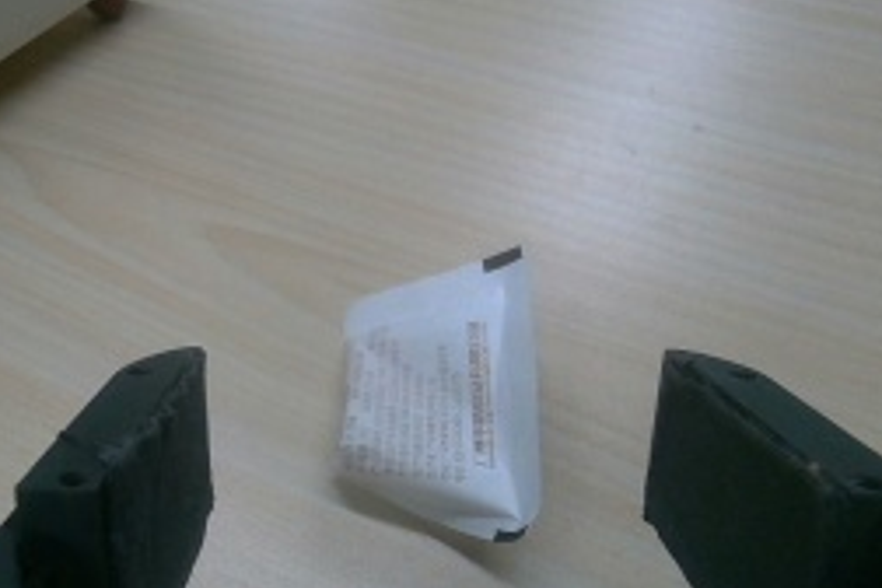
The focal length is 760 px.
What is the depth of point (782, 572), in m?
0.073
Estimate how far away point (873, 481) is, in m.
0.068
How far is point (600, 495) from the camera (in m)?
0.169
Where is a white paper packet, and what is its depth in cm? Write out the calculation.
Pixel: (439, 432)
Endpoints: (349, 401), (537, 394)
Apparent span = √((537 − 349)² + (401 − 394)²) = 188 px
Physical span ≈ 4.2 cm
Depth = focal length × physical span ÷ apparent span = 760 × 4.2 ÷ 188 = 17.0 cm
